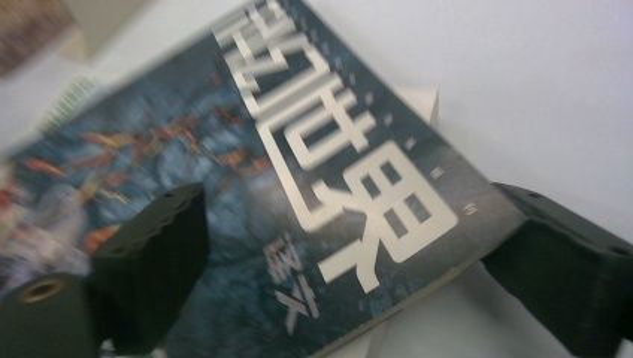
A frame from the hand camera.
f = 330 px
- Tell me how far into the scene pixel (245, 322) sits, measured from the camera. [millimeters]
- Pixel (245, 322) sits about 85 millimeters away.
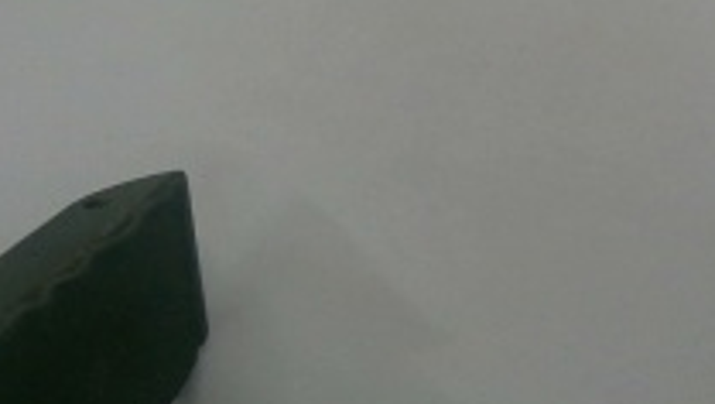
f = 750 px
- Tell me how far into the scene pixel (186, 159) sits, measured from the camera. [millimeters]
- Pixel (186, 159) sits about 112 millimeters away.
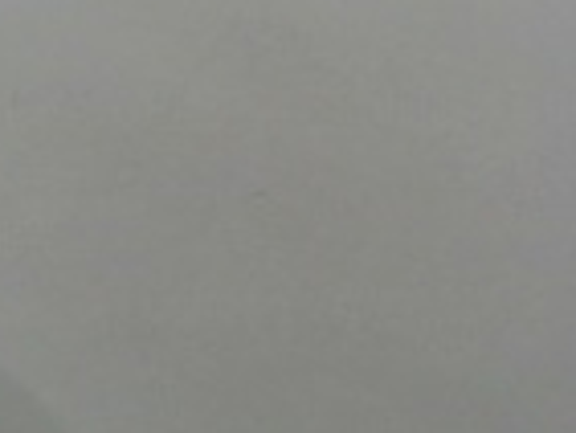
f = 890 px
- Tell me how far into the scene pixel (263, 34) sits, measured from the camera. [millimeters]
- Pixel (263, 34) sits about 126 millimeters away.
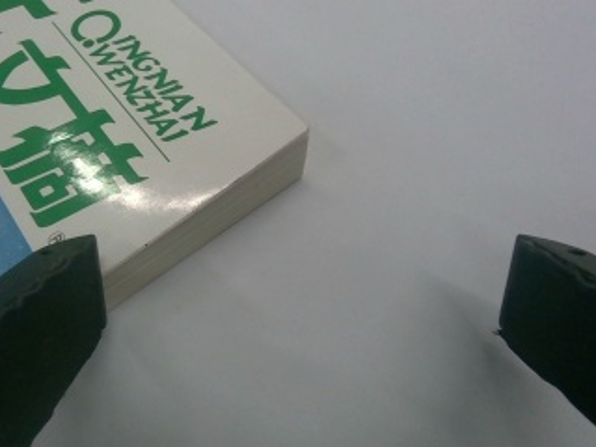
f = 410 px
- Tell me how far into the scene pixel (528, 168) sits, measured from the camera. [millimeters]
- Pixel (528, 168) sits about 129 millimeters away.
